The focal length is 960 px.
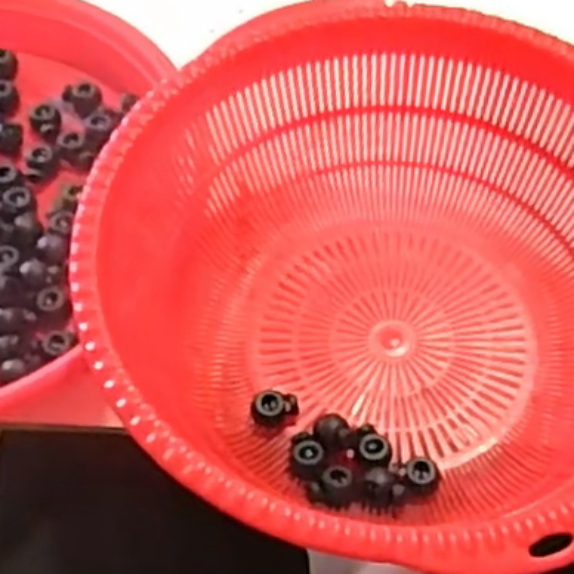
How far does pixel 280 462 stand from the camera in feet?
1.238

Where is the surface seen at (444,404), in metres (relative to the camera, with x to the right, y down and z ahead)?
(0.067, 0.050, 0.399)

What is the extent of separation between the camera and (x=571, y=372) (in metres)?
0.408

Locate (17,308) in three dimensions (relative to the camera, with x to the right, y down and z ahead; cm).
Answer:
(-11.7, 1.0, 42.4)

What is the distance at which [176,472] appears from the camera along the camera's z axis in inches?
11.93

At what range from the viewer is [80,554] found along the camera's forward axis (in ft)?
1.376

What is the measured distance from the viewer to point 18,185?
45.9 cm

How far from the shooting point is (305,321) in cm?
42.3

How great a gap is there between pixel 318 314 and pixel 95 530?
13.7cm

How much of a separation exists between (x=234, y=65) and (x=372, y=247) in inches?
4.15

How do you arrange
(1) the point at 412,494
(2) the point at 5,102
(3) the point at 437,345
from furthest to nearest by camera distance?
(2) the point at 5,102
(3) the point at 437,345
(1) the point at 412,494

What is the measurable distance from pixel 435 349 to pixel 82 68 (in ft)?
0.844

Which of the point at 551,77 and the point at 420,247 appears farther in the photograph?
the point at 420,247

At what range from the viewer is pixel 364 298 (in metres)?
0.430

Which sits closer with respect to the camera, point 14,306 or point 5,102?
point 14,306

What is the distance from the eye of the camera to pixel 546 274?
42.8cm

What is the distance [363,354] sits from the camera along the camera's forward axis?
0.414m

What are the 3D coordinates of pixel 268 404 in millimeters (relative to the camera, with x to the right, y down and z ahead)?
(-7, 48, 390)

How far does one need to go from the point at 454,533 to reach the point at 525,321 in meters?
0.154

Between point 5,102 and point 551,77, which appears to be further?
point 5,102

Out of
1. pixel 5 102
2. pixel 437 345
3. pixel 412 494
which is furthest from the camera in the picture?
pixel 5 102

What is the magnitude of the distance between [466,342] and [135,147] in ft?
0.531

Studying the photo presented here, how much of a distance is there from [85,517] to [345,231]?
0.175 m
